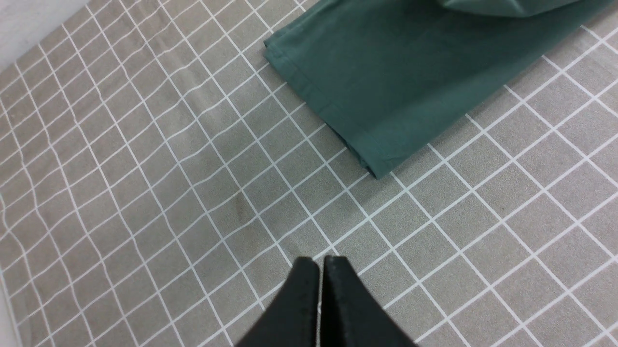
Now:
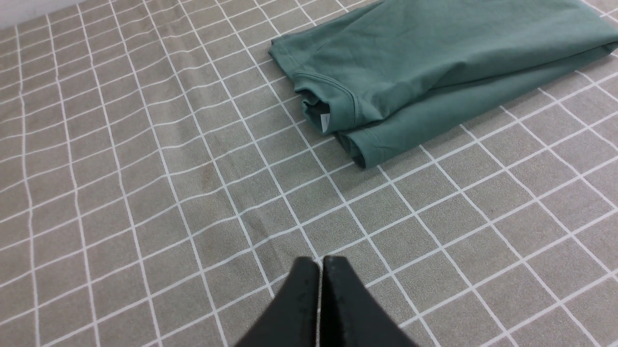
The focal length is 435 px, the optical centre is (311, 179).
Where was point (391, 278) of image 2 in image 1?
[419, 287]
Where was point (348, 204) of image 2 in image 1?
[371, 218]
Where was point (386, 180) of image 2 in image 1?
[401, 188]
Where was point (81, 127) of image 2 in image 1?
[116, 171]
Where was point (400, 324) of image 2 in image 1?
[432, 327]
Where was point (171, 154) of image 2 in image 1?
[203, 189]
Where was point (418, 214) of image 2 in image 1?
[435, 220]
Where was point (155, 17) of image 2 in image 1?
[142, 28]
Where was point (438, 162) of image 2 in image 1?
[448, 161]
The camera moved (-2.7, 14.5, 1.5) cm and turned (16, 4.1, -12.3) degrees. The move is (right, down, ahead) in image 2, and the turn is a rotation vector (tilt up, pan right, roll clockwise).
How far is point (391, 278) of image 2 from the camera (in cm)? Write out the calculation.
In image 1: (419, 287)
Lens distortion: small
Corrected for the turn = (419, 287) rotated by (-16, -4.1, 12.3) degrees = (356, 447)
Disparity in y = 447 - 278 = 169 px
Pixels from centre = 447 - 179 = 268 px
Depth = (focal length × move down - pixels from centre × move ahead) / disparity = (435 × 14.5 - 268 × 1.5) / 169 = (6307.5 - 402) / 169 = 5905.5 / 169 = 34.9 cm
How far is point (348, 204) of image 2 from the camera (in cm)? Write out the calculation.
In image 1: (371, 218)
Lens distortion: small
Corrected for the turn = (371, 218) rotated by (-16, -4.1, 12.3) degrees = (319, 355)
Disparity in y = 355 - 204 = 151 px
Pixels from centre = 355 - 179 = 176 px
Depth = (focal length × move down - pixels from centre × move ahead) / disparity = (435 × 14.5 - 176 × 1.5) / 151 = (6307.5 - 264) / 151 = 6043.5 / 151 = 40.0 cm
